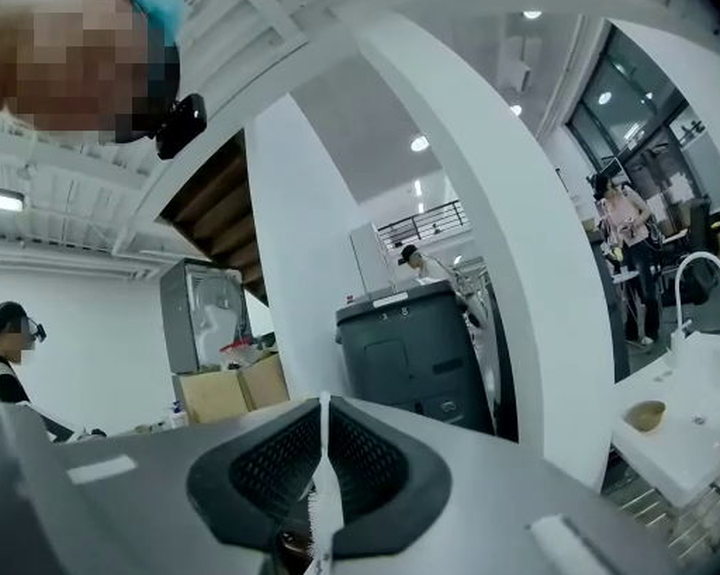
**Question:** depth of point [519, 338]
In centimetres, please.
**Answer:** 49.6 cm

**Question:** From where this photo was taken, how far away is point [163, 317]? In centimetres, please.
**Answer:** 131.0 cm

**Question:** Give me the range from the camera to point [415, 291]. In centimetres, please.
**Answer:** 77.4 cm

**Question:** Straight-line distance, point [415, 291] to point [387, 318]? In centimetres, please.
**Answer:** 15.1 cm

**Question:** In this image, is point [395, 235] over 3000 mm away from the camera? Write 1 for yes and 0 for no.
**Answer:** 1

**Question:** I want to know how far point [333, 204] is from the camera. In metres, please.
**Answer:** 2.020 m

